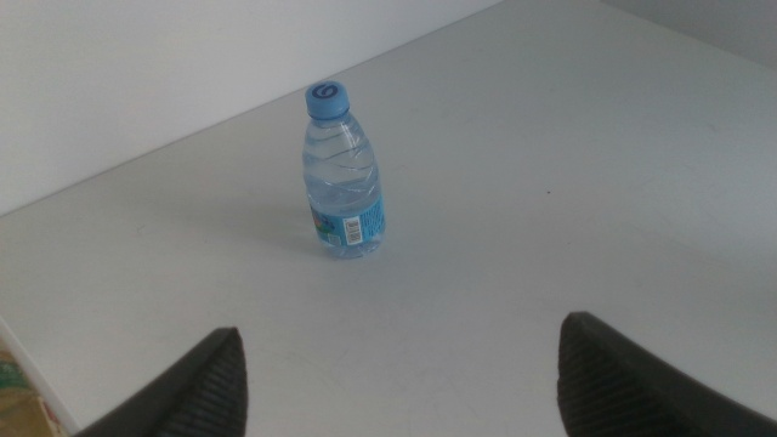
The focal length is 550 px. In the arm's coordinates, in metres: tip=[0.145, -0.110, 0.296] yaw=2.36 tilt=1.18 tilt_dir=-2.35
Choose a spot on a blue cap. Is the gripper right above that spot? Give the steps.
Blue cap: at (328, 103)
Where the gripper would land: below the image
Error right in the image ≈ -0.049 m
Error up in the image ≈ 0.291 m
Image right, in the arm's axes = (cos(yaw), sin(yaw)) = (cos(2.36), sin(2.36)) = (-0.710, 0.704)
Image up, in the arm's axes = (-sin(yaw), cos(yaw)) = (-0.704, -0.710)
Move = error right · image right + error up · image up = -0.049 · (-0.710, 0.704) + 0.291 · (-0.704, -0.710) = (-0.170, -0.241) m
Target = tip + move = (0.145, -0.110) + (-0.170, -0.241) = (-0.025, -0.351) m
Distance to move = √((-0.170)² + (-0.241)²) = 0.295 m
Lined up (within 0.02 m)? 0.295 ≥ 0.02, so no
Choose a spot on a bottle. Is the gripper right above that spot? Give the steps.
Bottle: at (338, 157)
Where the gripper would land: below the image
Error right in the image ≈ -0.046 m
Error up in the image ≈ 0.285 m
Image right, in the arm's axes = (cos(yaw), sin(yaw)) = (cos(2.36), sin(2.36)) = (-0.710, 0.704)
Image up, in the arm's axes = (-sin(yaw), cos(yaw)) = (-0.704, -0.710)
Move = error right · image right + error up · image up = -0.046 · (-0.710, 0.704) + 0.285 · (-0.704, -0.710) = (-0.168, -0.235) m
Target = tip + move = (0.145, -0.110) + (-0.168, -0.235) = (-0.023, -0.345) m
Distance to move = √((-0.168)² + (-0.235)²) = 0.289 m
Lined up (within 0.02 m)? 0.289 ≥ 0.02, so no
